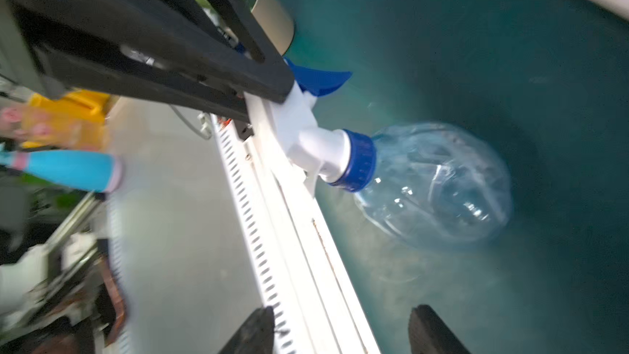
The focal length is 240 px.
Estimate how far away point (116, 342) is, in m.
0.502
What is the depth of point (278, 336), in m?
0.314
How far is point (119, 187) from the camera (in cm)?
60.7
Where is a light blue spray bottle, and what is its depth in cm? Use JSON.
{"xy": [80, 170], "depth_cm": 55.3}
